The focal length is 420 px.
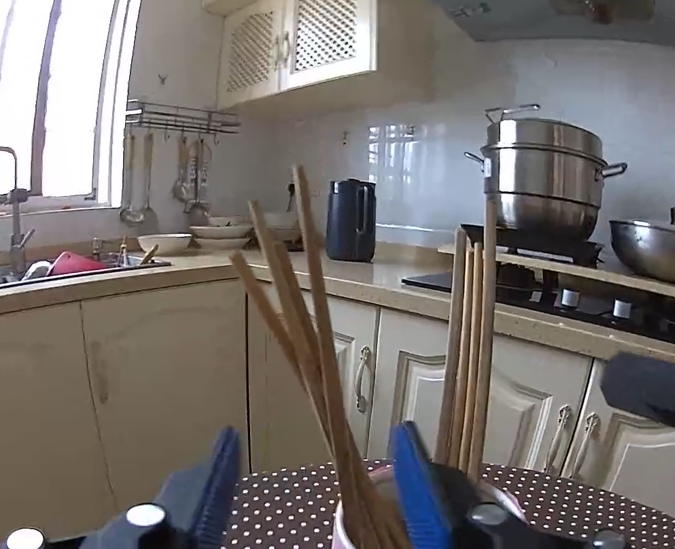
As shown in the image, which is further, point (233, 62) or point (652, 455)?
point (233, 62)

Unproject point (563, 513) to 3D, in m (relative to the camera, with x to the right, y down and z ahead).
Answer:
(0.200, 0.196, 0.277)

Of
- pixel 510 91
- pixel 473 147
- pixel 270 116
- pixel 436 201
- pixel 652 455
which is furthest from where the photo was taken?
pixel 270 116

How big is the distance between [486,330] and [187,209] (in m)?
1.48

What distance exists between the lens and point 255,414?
43.30 inches

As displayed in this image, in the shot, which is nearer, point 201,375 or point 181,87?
point 201,375

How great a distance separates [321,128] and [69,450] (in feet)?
4.63

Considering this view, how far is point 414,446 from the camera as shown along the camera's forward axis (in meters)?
0.10

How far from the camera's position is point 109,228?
50.34 inches

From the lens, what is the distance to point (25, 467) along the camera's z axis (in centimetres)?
62.1

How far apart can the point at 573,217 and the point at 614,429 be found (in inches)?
17.11

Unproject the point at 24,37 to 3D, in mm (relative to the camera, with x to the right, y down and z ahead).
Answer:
(-1060, -890, 979)

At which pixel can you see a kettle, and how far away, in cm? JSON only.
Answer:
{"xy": [351, 218], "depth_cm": 115.8}

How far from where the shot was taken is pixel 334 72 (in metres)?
1.16

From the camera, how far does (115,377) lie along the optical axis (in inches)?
31.36

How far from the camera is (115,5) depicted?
1.20m

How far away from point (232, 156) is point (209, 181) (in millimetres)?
152

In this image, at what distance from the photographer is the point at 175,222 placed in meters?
1.47

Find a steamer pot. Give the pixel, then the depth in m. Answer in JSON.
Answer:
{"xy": [546, 173], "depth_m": 0.762}
